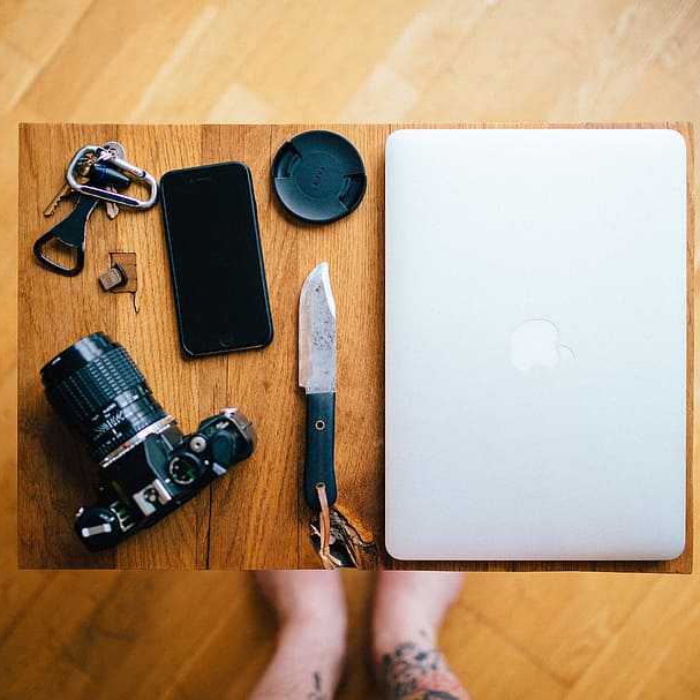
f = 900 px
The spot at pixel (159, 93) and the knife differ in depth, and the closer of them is the knife.
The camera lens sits 635 mm from the camera.
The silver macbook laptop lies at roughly 646 mm from the camera.
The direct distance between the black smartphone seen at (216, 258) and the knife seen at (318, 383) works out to 124 mm.
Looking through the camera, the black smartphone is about 694 mm away.
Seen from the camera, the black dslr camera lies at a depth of 637 mm.
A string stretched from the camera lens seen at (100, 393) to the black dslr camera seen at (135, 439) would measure 41 mm.
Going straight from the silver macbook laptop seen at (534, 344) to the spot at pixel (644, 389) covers 86 mm.
